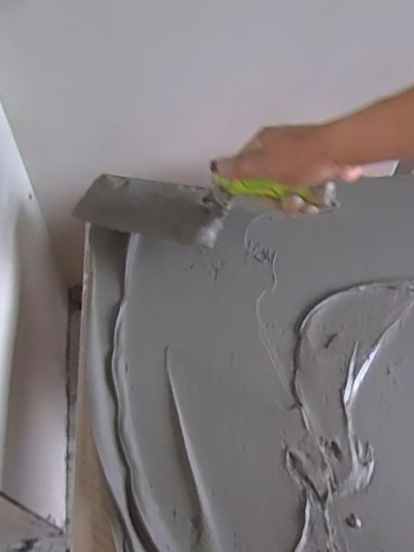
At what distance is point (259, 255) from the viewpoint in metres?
0.592

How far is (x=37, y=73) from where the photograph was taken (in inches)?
24.98

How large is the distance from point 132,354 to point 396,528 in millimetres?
291

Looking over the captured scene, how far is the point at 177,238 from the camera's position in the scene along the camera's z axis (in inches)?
21.16

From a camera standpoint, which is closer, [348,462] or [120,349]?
[348,462]

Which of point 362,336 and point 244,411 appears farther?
point 362,336

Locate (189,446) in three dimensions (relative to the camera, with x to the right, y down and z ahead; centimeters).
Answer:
(-1.7, 16.2, 45.9)

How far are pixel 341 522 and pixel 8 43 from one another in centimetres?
63.6

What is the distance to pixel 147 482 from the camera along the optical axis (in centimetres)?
43.7

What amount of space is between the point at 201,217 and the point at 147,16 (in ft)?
0.849

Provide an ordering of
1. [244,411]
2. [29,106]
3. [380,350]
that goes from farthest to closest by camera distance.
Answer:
[29,106] → [380,350] → [244,411]

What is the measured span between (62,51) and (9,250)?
0.262 metres

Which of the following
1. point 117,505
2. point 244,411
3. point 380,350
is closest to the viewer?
point 117,505

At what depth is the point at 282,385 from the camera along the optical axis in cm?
49.4

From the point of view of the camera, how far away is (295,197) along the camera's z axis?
47.2 cm

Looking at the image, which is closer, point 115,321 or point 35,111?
point 115,321

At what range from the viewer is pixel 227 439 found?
464 millimetres

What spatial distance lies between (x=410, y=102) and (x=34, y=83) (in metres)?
0.488

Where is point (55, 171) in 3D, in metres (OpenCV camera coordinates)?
(-0.244, -0.166, 0.776)

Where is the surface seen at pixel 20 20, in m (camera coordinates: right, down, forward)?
(-0.218, -0.297, 0.566)

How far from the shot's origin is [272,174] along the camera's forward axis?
0.460m

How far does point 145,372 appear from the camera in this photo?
495 mm

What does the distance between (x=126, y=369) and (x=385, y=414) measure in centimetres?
26.3
